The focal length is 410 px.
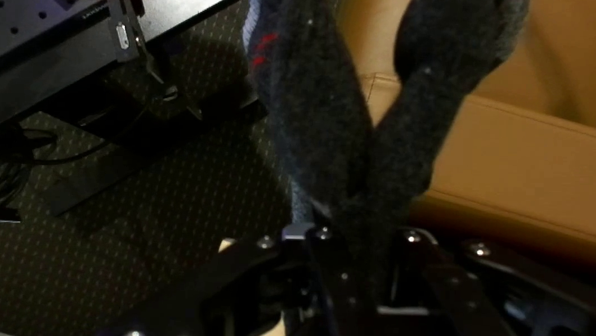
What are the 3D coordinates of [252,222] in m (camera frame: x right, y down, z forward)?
(-0.119, 0.145, 1.075)

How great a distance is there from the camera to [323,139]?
0.128 meters

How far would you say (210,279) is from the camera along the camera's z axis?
101 mm

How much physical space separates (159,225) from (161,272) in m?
0.126

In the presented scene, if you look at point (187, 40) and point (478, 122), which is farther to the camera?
point (187, 40)

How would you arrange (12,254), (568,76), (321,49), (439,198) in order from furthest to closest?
(12,254), (568,76), (439,198), (321,49)

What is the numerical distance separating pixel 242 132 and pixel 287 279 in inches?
38.58

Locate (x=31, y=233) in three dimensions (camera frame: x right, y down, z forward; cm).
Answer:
(-70.4, 17.2, 105.1)

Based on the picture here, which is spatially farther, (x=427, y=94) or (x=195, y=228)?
(x=195, y=228)

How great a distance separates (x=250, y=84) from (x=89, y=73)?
2.350ft

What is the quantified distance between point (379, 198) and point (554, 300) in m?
0.051

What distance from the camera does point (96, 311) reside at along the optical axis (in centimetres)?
105.9

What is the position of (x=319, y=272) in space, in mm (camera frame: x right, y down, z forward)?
(5, 26, 101)

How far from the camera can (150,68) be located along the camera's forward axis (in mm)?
332

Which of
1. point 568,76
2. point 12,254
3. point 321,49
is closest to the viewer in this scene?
point 321,49

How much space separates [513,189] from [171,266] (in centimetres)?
89.2

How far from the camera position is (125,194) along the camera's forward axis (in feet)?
3.500

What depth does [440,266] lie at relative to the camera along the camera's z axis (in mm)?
107

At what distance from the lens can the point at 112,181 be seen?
1.017 m

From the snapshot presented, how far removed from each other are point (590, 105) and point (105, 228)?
109.5 centimetres

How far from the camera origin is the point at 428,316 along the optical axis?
9.7 cm

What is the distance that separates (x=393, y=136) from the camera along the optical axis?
0.127 metres

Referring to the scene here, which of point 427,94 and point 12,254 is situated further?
point 12,254
